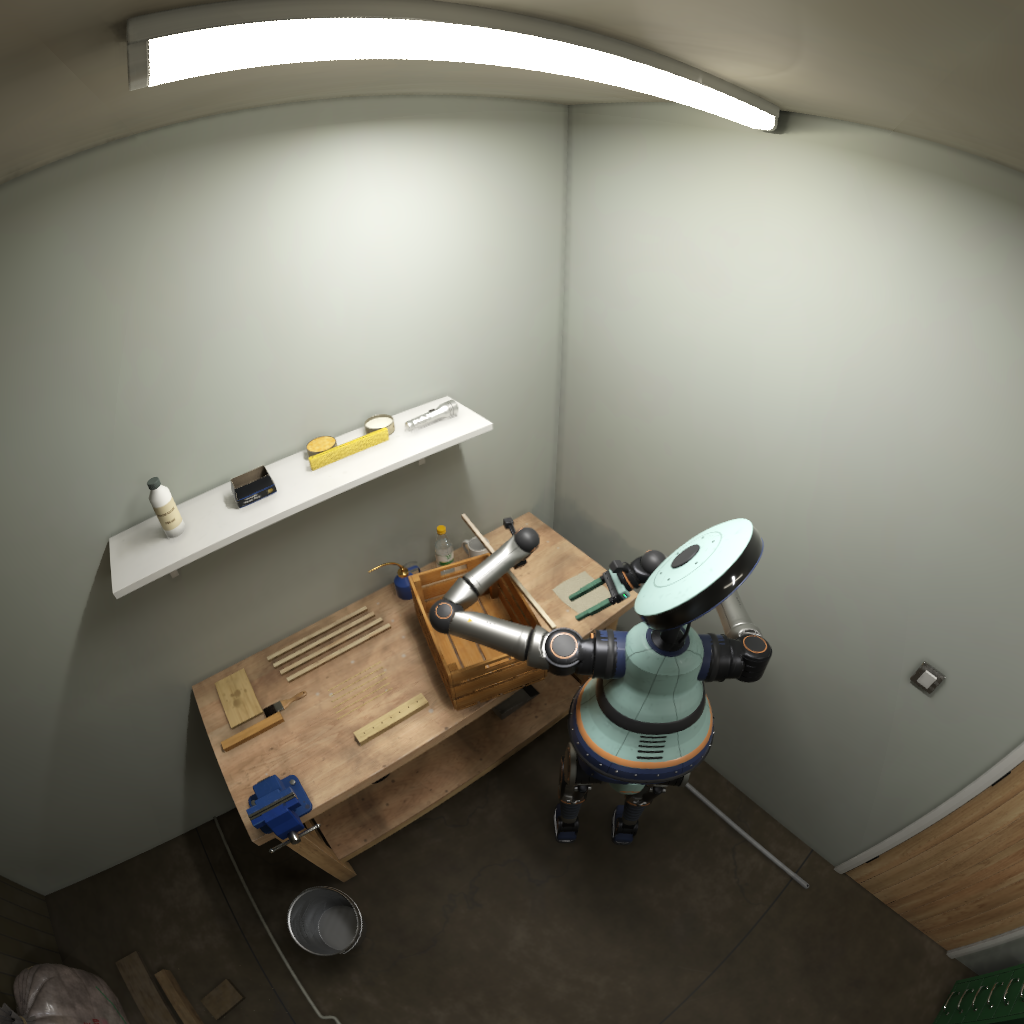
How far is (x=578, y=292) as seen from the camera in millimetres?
1614

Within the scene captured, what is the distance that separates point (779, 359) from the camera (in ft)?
3.79

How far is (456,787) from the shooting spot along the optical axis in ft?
5.96

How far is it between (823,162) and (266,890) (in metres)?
3.07

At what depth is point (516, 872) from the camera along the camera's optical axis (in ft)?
5.68

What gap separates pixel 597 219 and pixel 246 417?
118.9 cm

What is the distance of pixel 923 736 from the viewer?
111.1 centimetres

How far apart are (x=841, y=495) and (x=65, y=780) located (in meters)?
2.73

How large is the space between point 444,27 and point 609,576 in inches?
46.40

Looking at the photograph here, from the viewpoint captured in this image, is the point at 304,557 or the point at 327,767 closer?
the point at 327,767

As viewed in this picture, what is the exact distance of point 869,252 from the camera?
837 mm

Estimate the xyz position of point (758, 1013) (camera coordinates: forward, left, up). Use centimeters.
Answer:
(112.5, -96.2, -195.7)

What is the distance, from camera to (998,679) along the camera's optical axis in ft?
2.85

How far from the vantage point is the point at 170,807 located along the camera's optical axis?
159.3 cm

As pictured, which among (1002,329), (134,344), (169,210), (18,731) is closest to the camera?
(1002,329)

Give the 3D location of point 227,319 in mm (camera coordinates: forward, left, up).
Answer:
(1027, 678, 459)

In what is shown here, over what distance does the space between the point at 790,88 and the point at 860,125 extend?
0.29 metres

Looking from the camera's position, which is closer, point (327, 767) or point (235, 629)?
point (327, 767)

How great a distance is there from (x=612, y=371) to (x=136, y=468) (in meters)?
1.47

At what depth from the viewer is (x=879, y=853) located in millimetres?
1332

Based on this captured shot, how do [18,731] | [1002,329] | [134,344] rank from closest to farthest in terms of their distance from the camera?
[1002,329]
[134,344]
[18,731]

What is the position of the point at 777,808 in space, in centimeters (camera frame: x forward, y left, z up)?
(178.1, -117.5, -131.2)

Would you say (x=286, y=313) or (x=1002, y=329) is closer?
(x=1002, y=329)
